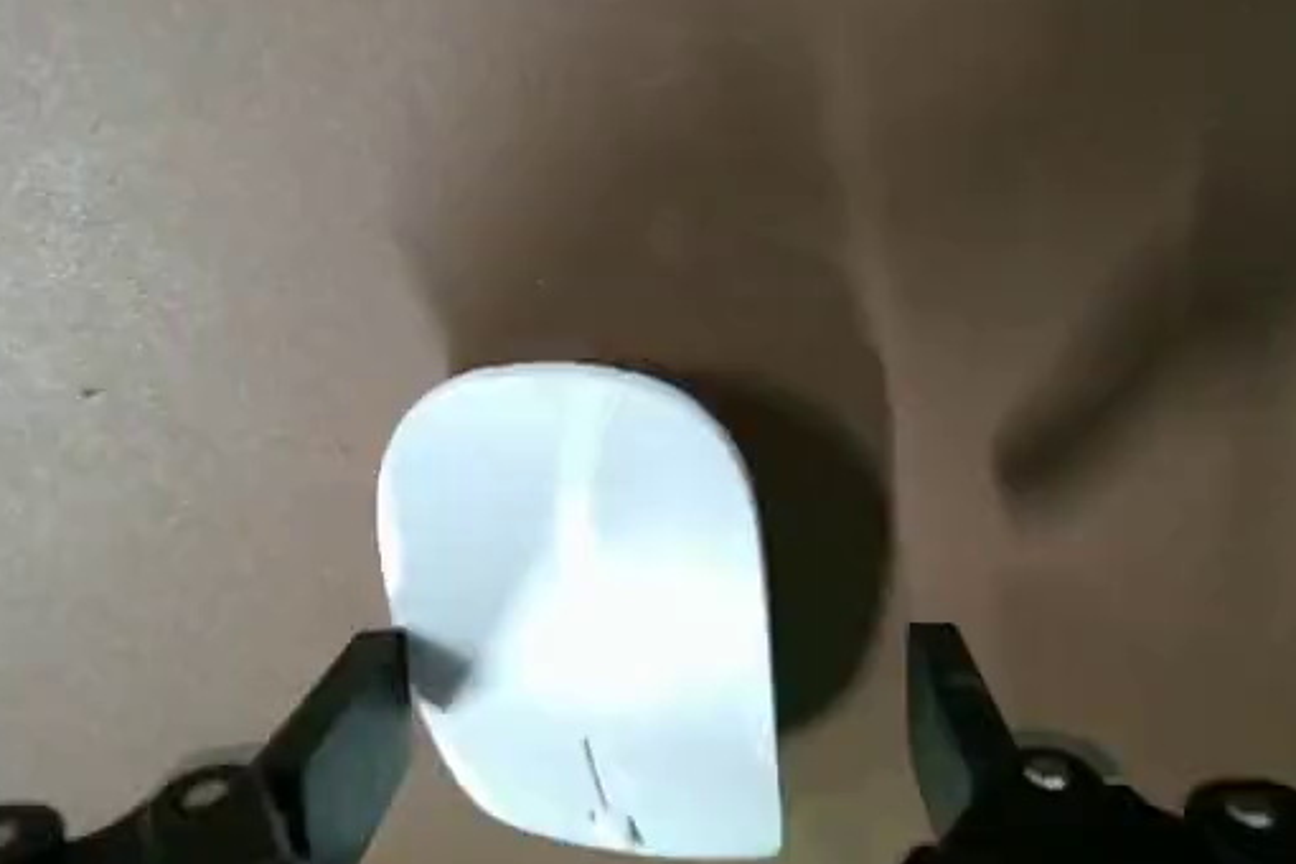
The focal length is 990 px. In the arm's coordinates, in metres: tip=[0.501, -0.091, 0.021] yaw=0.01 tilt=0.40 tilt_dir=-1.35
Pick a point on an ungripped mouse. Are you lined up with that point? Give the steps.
Ungripped mouse: at (580, 562)
Spot straight below the gripper: (666, 646)
Error right in the image: about -0.012 m
Error up in the image: about 0.024 m
Image right, in the arm's axes = (cos(yaw), sin(yaw)) = (cos(0.01), sin(0.01)) = (1.000, 0.010)
Image up, in the arm's axes = (-sin(yaw), cos(yaw)) = (-0.010, 1.000)
Move = error right * image right + error up * image up = -0.012 * (1.000, 0.010) + 0.024 * (-0.010, 1.000) = (-0.012, 0.024) m
New position = tip + move = (0.501, -0.091) + (-0.012, 0.024) = (0.489, -0.067) m
Length of the move = sqrt((-0.012)^2 + 0.024^2) = 0.027 m
Lined up (within 0.02 m)? 0.027 >= 0.02, so no
